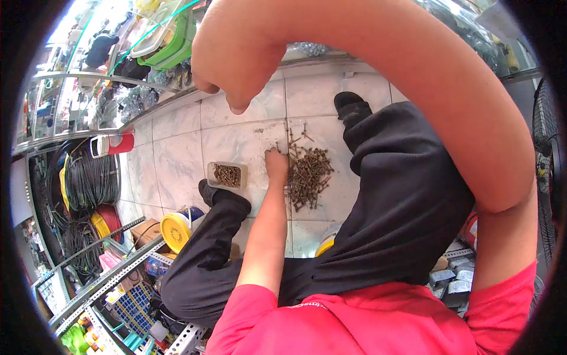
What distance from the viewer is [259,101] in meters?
0.656

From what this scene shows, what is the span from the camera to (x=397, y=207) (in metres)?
0.181

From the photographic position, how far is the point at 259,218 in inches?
16.70

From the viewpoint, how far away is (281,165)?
1.863ft

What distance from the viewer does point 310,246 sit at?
0.735 m

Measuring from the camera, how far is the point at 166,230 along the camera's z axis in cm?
68.3

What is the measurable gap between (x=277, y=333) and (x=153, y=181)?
109.3 cm

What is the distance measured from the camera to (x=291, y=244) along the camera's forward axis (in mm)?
749

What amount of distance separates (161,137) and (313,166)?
2.721ft

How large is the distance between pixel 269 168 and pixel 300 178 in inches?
5.41

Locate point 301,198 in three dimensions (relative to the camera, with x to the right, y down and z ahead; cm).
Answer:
(4.6, 7.0, 69.1)

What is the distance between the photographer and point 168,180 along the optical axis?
84.5 centimetres

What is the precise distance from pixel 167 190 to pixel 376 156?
1036mm

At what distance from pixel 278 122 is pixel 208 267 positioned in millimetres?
537

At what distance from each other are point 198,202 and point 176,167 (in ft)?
0.735

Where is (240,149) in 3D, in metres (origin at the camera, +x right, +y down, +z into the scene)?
(-0.199, -0.127, 0.716)

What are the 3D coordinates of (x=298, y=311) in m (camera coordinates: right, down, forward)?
(0.014, 0.192, 0.214)

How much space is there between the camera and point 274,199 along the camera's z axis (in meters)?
0.480
